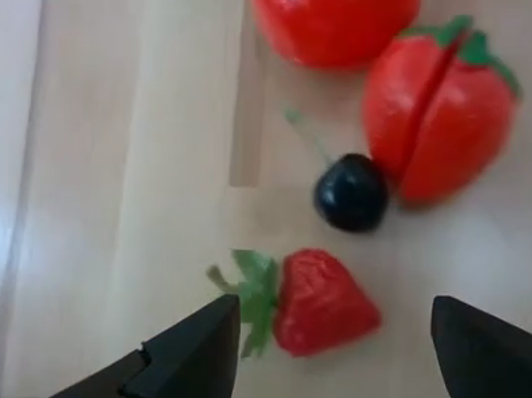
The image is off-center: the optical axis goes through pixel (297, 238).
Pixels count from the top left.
Measured from the camera, what are the coordinates of the dark cherry along x right, y up, z backward? Please use centimeters.
=> (1.6, 1.3, -13.0)
